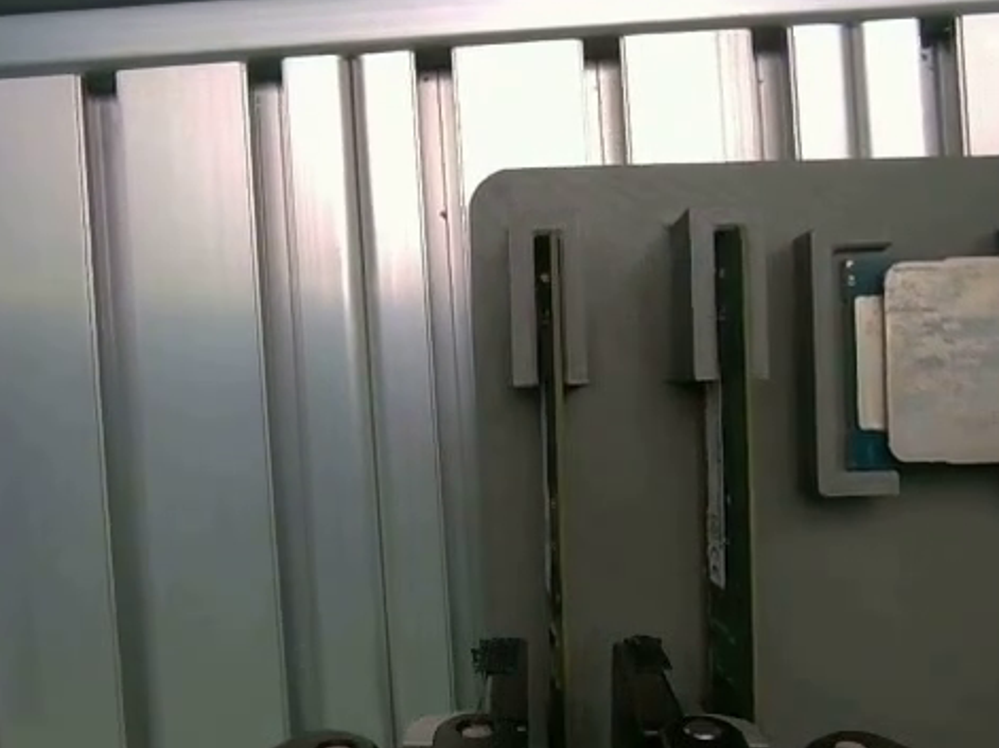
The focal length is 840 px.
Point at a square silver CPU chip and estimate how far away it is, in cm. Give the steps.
Pixel: (972, 361)
Edge pixels: (981, 256), (986, 462)
Apparent size = √((986 - 981)² + (462 - 256)²) = 206 px
Real size ≈ 4.3 cm
Distance from the camera = focal length × real size / apparent size = 840 × 4.3 / 206 = 17.5 cm
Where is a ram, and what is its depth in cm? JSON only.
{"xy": [552, 501], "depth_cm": 17.8}
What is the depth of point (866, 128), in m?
0.20
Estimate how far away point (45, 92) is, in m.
0.20
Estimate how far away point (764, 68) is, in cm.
19.9
